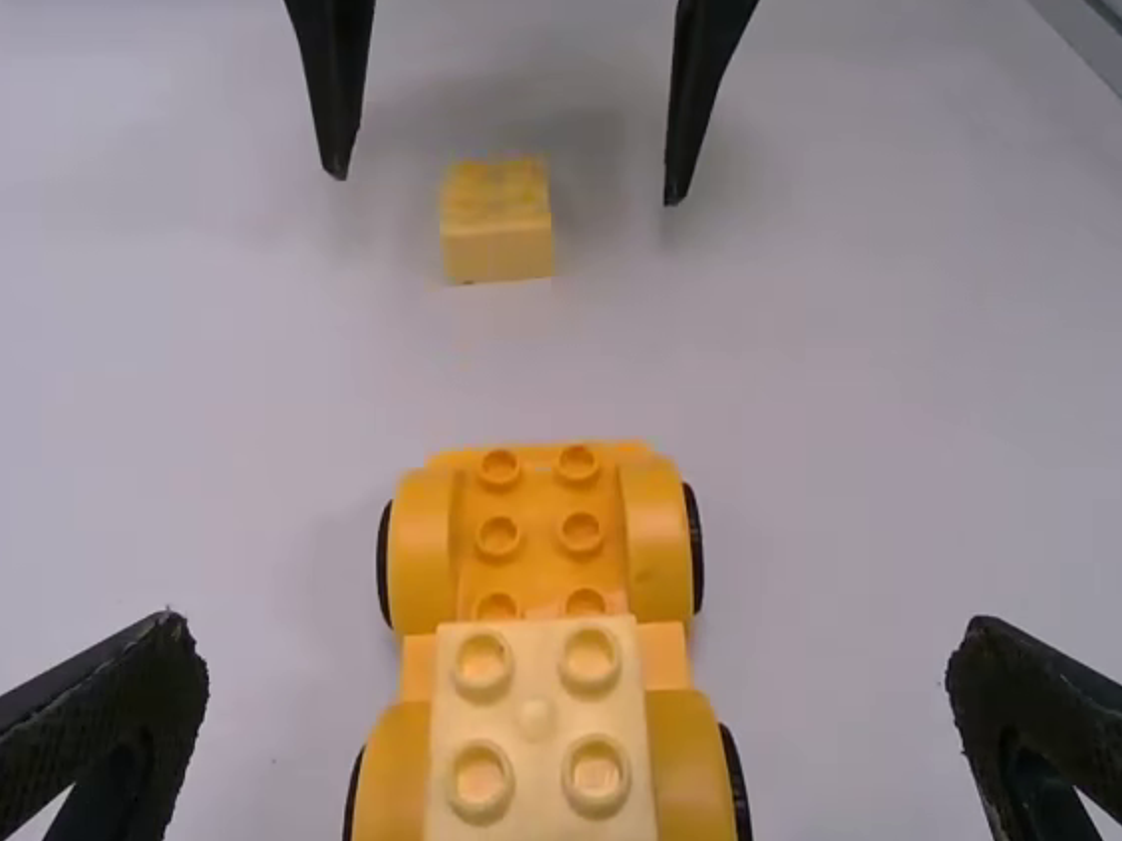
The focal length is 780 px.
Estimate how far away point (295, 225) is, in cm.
25.4
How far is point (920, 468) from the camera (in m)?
0.186
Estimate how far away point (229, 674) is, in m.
0.158
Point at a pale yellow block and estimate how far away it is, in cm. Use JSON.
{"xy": [540, 764], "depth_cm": 10.9}
